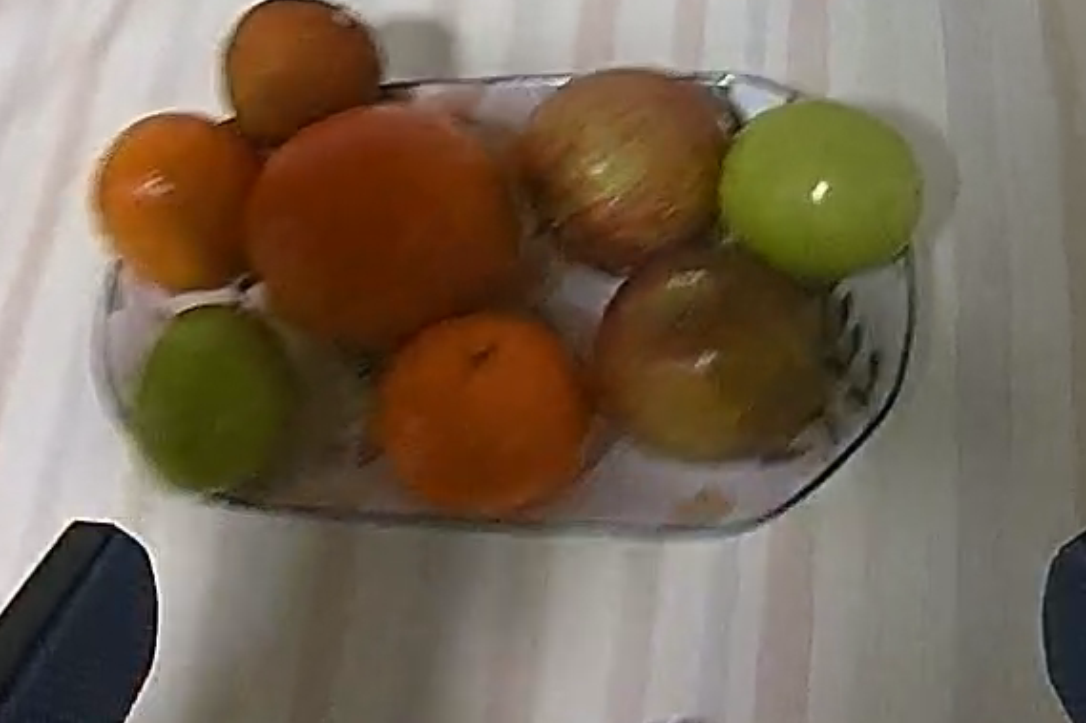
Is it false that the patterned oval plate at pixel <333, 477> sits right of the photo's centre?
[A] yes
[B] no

[A] yes

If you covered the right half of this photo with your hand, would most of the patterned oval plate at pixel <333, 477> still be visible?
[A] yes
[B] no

[A] yes

